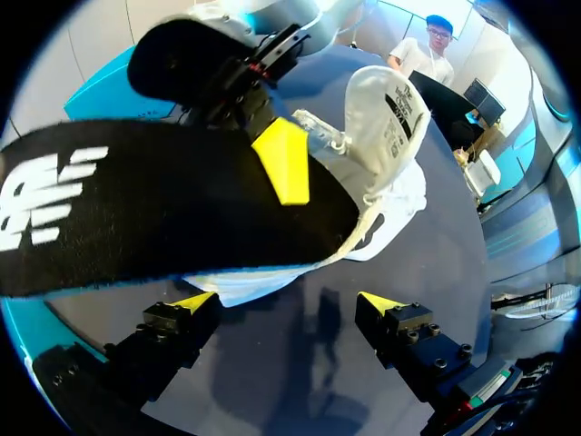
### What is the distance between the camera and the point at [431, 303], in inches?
About 7.4 inches.

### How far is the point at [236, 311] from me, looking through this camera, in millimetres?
About 171 millimetres.

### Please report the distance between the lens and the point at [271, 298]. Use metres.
About 0.180 metres.

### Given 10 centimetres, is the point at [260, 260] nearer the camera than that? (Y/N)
Y.

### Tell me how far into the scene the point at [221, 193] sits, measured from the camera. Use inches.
About 2.5 inches.

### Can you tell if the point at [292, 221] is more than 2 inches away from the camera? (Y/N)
Y.

